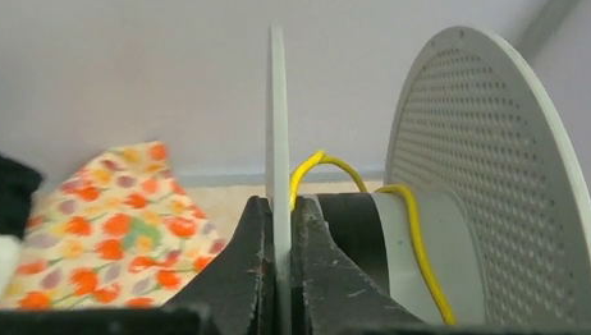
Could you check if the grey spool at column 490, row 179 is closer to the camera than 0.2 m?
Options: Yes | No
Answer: Yes
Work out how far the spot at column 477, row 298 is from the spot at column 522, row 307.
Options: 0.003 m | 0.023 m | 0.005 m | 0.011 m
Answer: 0.023 m
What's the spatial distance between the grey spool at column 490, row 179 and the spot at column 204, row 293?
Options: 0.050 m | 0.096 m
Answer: 0.096 m
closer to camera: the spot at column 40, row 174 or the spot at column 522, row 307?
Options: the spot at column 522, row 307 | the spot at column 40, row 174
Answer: the spot at column 522, row 307
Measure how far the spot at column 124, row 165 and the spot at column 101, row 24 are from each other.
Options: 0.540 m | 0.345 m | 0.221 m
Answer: 0.221 m
